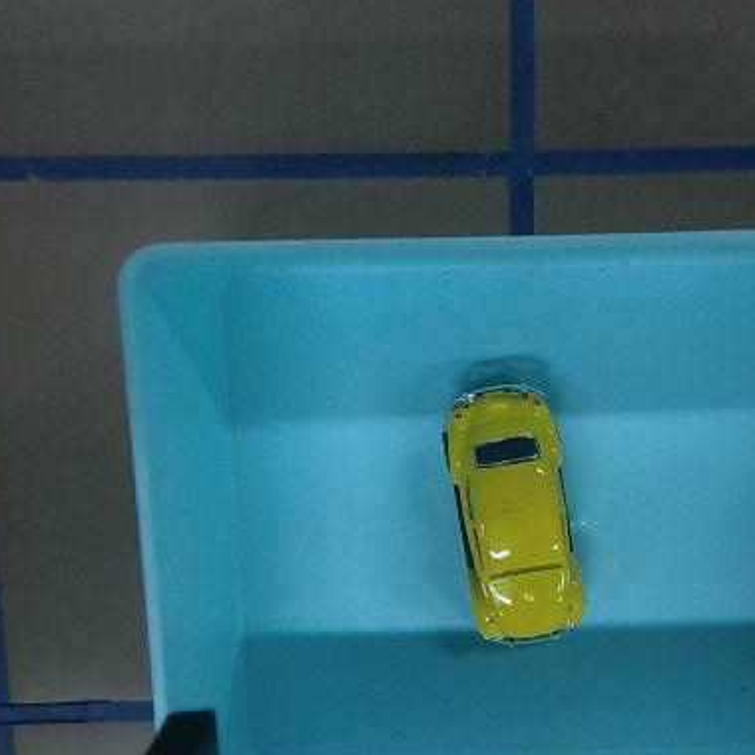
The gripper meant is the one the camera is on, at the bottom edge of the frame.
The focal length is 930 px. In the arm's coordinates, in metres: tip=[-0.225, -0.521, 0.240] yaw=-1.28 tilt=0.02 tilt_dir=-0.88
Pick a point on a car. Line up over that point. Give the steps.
Car: pixel (504, 453)
Going straight down, the gripper lands at: (445, 477)
Offset right in the picture ≈ 0.023 m
Offset up in the picture ≈ 0.012 m
Picture right, in the arm's axes = (cos(yaw), sin(yaw)) = (cos(-1.28), sin(-1.28)) = (0.287, -0.958)
Picture up, in the arm's axes = (-sin(yaw), cos(yaw)) = (0.958, 0.287)
Move = offset right × picture right + offset up × picture up = 0.023 × (0.287, -0.958) + 0.012 × (0.958, 0.287) = (0.018, -0.019) m
New position = tip + move = (-0.225, -0.521) + (0.018, -0.019) = (-0.207, -0.540) m
Length of the move = √(0.018² + (-0.019)²) = 0.026 m
Lined up before the move (within 0.02 m)? 0.026 ≥ 0.02, so no
